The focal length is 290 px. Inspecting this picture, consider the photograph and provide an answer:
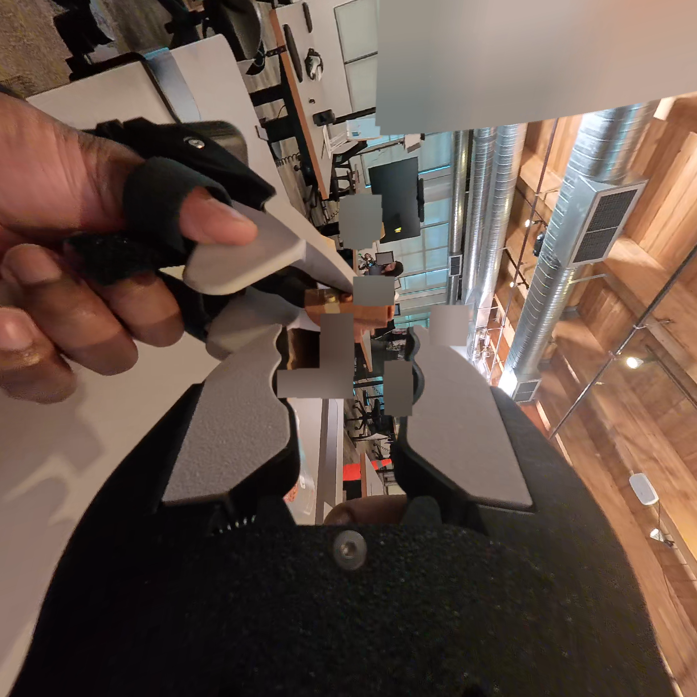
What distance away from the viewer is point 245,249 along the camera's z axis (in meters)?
0.117

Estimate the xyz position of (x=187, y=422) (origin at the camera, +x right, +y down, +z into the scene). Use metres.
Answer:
(-0.043, 0.019, 0.077)

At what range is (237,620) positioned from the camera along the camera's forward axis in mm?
42

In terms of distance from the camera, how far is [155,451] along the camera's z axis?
0.070 meters

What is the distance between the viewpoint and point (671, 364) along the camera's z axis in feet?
8.964

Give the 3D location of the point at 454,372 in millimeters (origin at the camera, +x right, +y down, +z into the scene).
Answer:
(35, 8, 97)

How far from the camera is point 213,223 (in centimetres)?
10.8

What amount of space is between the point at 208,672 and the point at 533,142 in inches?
237.55

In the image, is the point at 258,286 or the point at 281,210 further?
the point at 258,286

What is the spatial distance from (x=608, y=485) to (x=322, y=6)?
8.372 metres

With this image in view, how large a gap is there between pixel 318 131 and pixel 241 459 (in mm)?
2141

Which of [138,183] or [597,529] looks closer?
[597,529]

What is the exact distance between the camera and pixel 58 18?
0.856 feet

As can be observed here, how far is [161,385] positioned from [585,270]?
425.4cm

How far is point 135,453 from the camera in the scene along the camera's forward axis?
6.9cm

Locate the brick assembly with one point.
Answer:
[373,311]

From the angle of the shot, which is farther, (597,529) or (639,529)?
(639,529)

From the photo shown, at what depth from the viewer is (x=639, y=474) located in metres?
2.765
